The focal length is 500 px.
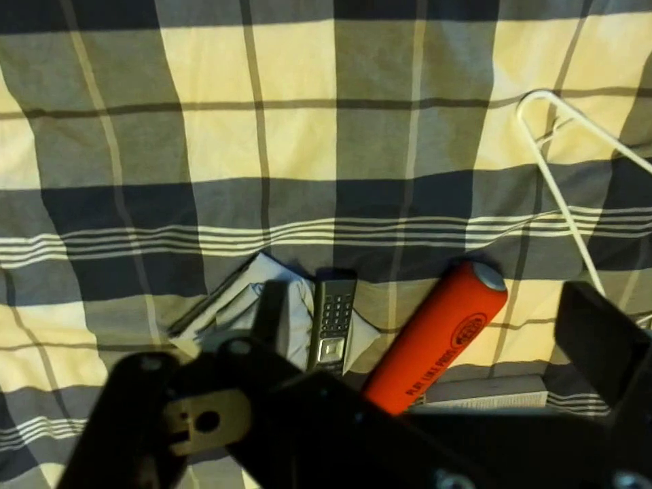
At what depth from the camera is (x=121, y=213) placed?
21.82 inches

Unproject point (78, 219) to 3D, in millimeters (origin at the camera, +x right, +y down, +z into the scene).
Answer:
(-275, -28, 554)

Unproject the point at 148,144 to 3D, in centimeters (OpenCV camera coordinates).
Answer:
(-18.4, -10.4, 51.5)

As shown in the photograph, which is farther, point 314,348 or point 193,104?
point 314,348

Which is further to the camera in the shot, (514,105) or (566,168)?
(566,168)

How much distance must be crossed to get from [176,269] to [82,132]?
0.185m

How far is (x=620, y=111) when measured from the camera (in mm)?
509

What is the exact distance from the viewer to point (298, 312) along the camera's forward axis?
0.599m

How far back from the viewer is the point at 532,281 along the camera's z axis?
2.045ft

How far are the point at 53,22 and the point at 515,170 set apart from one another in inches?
18.69

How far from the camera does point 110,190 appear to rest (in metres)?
0.539

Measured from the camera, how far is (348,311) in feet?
2.030

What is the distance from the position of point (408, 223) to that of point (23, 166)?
41.8 centimetres

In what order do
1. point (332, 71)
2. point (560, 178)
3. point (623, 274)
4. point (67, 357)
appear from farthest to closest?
point (67, 357) → point (623, 274) → point (560, 178) → point (332, 71)

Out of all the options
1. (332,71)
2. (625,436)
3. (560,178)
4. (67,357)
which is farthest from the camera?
(67,357)

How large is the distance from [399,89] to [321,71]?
7.8 centimetres

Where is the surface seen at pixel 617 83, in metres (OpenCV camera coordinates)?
(0.287, -0.159, 0.493)

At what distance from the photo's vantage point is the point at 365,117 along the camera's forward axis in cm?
50.2

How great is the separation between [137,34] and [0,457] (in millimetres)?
666

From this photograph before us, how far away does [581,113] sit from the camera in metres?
0.510

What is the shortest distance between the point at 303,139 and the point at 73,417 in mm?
533

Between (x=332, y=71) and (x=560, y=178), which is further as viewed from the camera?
(x=560, y=178)

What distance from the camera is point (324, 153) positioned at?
0.522 metres
